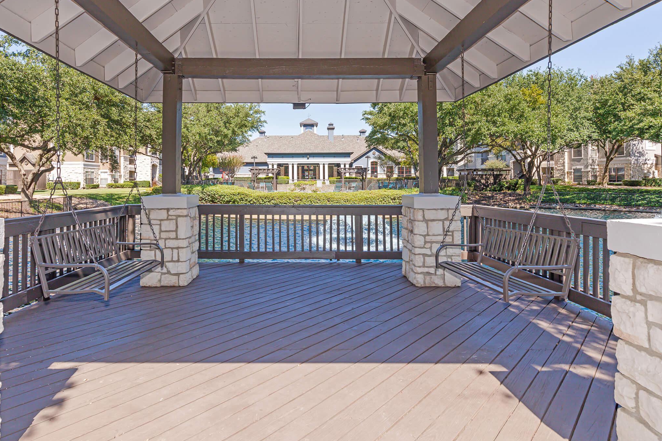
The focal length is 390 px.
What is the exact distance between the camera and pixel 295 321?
3.53 metres

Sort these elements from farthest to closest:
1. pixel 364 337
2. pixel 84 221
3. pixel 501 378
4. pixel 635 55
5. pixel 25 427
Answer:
pixel 635 55 > pixel 84 221 > pixel 364 337 > pixel 501 378 > pixel 25 427

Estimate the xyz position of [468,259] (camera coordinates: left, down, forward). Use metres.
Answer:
(-2.02, 0.57, 5.89)

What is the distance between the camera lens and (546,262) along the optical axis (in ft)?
11.9

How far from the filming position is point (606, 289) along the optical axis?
3.77m

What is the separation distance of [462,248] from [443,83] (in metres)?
2.39

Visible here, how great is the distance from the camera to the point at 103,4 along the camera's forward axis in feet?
10.0

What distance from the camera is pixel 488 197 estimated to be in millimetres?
21671

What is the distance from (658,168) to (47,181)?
1909 inches

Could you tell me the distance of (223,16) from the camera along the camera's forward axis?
453 centimetres

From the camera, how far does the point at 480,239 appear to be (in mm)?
5561

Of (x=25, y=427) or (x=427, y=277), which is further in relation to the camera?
(x=427, y=277)

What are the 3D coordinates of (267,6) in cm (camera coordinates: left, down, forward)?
(75, -252, 448)

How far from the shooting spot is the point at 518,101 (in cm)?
1841

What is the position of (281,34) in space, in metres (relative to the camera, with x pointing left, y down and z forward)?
(0.63, -2.33, 4.80)

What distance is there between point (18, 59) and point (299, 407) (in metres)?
16.8

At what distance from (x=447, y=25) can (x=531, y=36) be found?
2.84 feet

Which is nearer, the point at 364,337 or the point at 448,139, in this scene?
the point at 364,337

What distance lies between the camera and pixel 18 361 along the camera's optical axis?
2566 mm

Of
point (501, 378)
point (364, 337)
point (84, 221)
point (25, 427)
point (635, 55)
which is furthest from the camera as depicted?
point (635, 55)

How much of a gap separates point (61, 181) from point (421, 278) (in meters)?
3.86

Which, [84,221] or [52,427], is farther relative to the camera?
[84,221]

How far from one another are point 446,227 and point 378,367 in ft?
8.26
